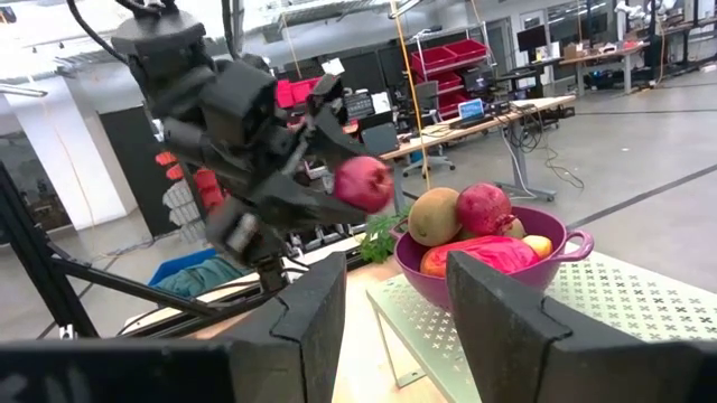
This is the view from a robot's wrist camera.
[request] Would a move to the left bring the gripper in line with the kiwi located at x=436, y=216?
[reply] No.
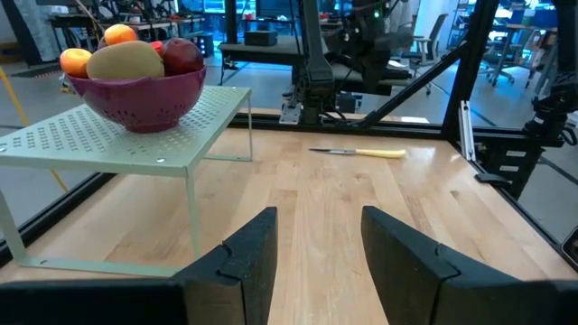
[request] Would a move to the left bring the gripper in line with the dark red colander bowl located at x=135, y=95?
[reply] Yes.
